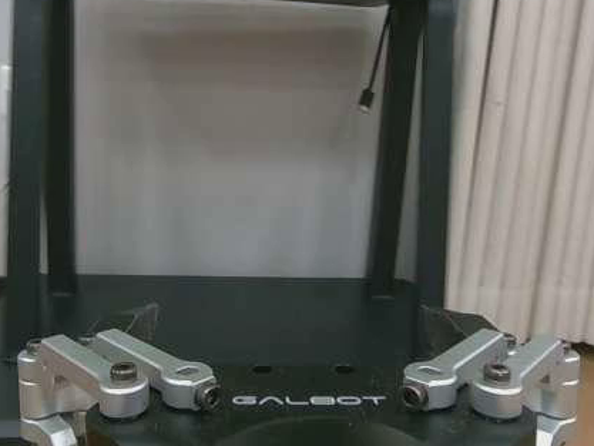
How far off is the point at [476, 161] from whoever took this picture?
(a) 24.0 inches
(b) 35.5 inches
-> b
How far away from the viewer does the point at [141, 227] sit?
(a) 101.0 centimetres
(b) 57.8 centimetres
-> a
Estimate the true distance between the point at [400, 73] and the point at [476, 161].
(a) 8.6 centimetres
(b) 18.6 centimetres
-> b
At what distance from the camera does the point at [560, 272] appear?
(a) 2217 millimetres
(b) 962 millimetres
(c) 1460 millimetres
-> b
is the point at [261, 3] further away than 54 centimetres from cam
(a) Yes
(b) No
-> a
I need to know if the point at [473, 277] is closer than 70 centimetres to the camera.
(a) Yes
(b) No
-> b
